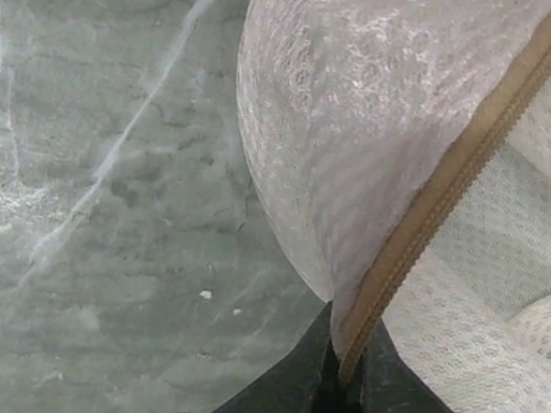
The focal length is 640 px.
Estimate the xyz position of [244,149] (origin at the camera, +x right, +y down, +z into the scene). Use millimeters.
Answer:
(-8, -16, 183)

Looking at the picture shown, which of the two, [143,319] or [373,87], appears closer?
[373,87]

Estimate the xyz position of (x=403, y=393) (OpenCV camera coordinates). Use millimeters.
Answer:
(18, 27, 88)

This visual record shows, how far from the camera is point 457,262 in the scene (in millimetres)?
200

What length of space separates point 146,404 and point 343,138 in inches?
5.09

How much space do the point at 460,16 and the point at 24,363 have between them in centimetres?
15.8

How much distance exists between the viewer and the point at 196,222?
0.19m

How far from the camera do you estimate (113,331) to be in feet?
0.65

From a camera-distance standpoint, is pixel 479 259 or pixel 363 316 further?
pixel 479 259

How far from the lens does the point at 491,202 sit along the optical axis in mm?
191

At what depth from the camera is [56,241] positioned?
187mm

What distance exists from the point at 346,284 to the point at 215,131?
0.08 meters

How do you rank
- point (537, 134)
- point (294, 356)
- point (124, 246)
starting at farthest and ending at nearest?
point (124, 246)
point (537, 134)
point (294, 356)

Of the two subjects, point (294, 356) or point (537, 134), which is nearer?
point (294, 356)

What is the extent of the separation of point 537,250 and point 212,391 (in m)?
0.12

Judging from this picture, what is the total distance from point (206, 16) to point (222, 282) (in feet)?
0.25

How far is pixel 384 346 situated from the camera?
11.0cm

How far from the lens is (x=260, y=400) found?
0.291 ft

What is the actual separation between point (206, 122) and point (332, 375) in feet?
0.33

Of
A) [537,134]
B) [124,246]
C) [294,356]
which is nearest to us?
[294,356]

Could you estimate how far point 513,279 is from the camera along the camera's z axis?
0.657 feet

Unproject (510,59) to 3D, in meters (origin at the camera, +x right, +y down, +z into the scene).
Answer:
(0.045, -0.028, 0.116)

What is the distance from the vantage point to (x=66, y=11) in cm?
16.7
